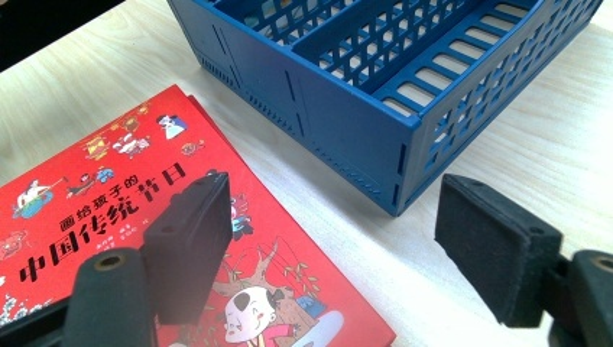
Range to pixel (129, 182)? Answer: 20.8 cm.
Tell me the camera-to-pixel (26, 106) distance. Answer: 33.9 cm.
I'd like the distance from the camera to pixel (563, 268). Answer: 6.8 cm.
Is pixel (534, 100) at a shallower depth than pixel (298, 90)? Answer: No.
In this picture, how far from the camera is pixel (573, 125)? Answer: 22.0 cm.
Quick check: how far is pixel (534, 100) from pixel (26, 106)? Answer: 48.8 cm.
